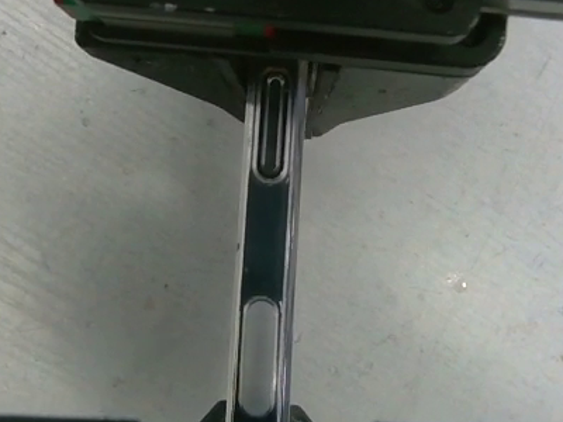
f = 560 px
Measured in 3D, the distance from the surface at (439,176) to the surface at (328,213) is 42 mm.
Measured in 3D, the distance from the surface at (403,238) to the surface at (446,296) is 27 mm.
Measured in 3D, the distance from the surface at (501,265) to the surface at (96,220) is 140 mm.
In camera coordinates, the surface at (501,265) has a depth of 201 mm.
For the surface at (439,176) versus the surface at (96,220), the deeper object is the surface at (439,176).
By my estimate, the surface at (328,213) is 184 mm from the camera.
